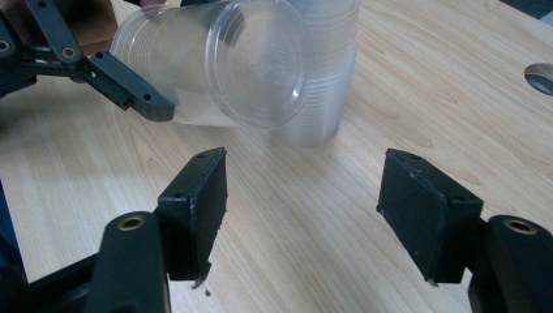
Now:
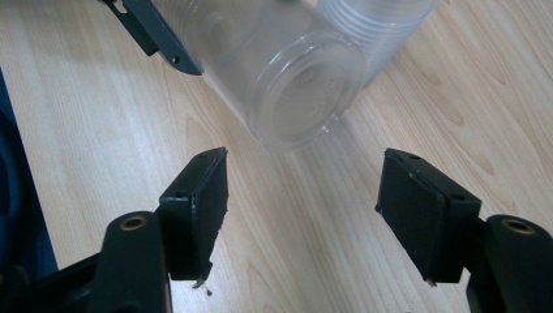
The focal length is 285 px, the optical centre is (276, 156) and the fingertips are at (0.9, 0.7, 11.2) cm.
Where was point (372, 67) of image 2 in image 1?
[330, 116]
